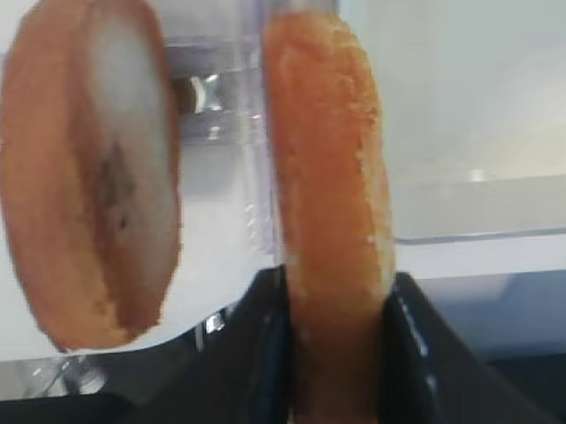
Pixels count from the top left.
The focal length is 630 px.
Question: If you stretched a string from the surface at (378, 204) straight to the surface at (375, 355), how long would it be in millimeters?
Answer: 25 mm

Question: What distance is the surface at (375, 355) from the camera at in millimeters?
Answer: 103 mm

Question: Can you tell how far the surface at (332, 349) is from the camera in millimeters?
Answer: 101 mm

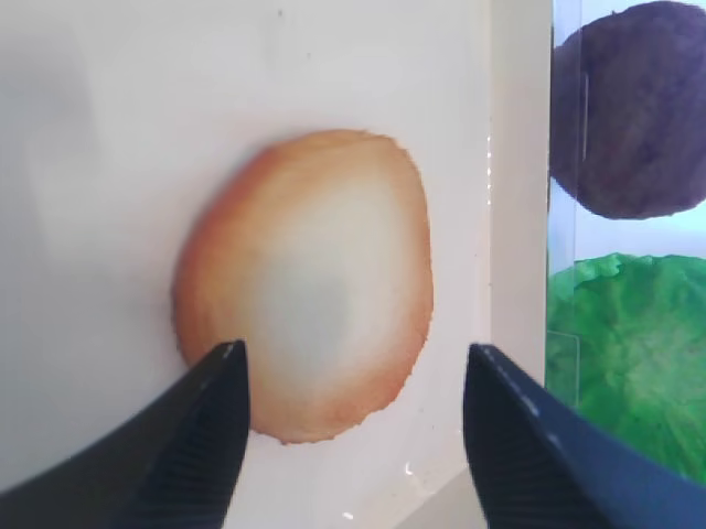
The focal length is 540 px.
Question: If you stretched a string from the surface at (617, 320) straight to the surface at (169, 119), how long would it be in millimeters?
Answer: 238 mm

Question: What distance is the surface at (7, 421) from the camera at in millimeters?
Answer: 122 mm

Question: Can you tell how far the surface at (169, 119) is from the camera in millimeters?
Answer: 138 mm

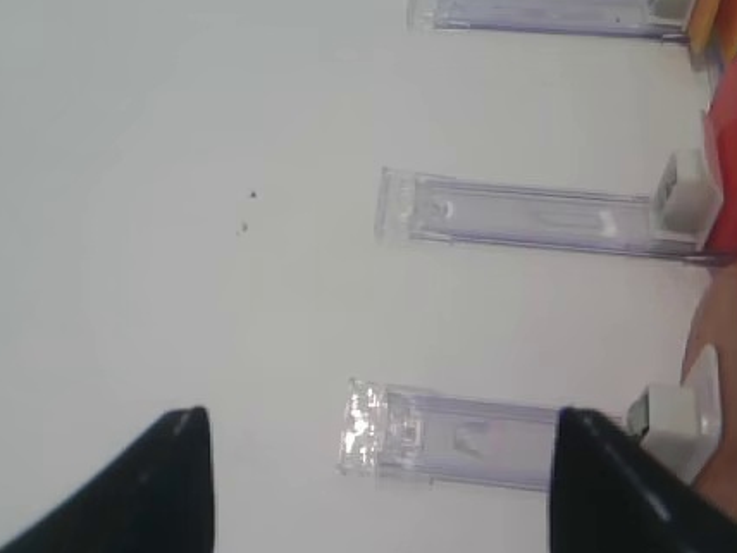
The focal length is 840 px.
Question: If you stretched a string from the surface at (627, 198) straight to the surface at (651, 114), how long would it be in millimeters?
Answer: 60 mm

Question: What distance is the surface at (57, 133) from the camera at in millimeters?
Answer: 441 mm

Question: Can you tell how far the surface at (627, 198) is from the camera in millimeters?
Answer: 402 mm

